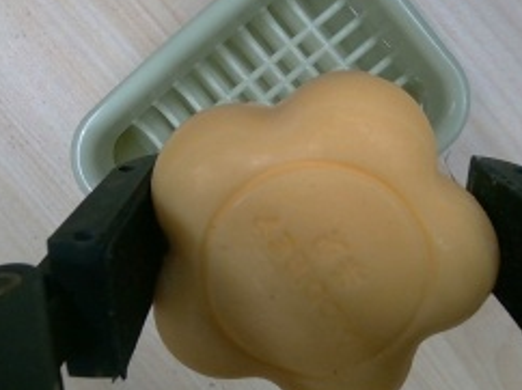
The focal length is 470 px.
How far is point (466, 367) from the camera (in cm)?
19.5
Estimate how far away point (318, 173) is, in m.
0.071
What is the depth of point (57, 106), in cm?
18.7
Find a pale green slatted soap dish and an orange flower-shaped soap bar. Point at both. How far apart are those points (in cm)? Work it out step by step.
Pale green slatted soap dish: pixel (316, 16), depth ~ 16.8 cm
Orange flower-shaped soap bar: pixel (331, 259), depth ~ 7.2 cm
Offset across the image ~ 6.7 cm
Depth offset = 16.8 - 7.2 = 9.6 cm
Distance = sqrt(offset across the image**2 + depth offset**2) = sqrt(6.7**2 + 9.6**2) = 11.7 cm
